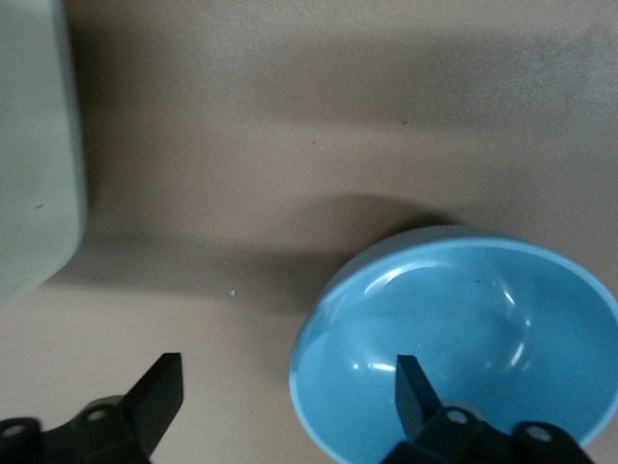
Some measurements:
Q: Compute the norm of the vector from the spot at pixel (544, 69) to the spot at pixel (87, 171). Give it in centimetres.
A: 21
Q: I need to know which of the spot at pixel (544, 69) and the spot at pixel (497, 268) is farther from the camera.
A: spot at pixel (497, 268)
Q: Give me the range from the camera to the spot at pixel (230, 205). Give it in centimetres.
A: 18
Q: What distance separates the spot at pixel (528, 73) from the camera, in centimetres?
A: 15
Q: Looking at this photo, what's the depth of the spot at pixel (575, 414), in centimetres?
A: 16
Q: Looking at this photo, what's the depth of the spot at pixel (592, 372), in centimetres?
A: 16
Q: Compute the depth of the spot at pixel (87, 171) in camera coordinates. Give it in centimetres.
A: 18
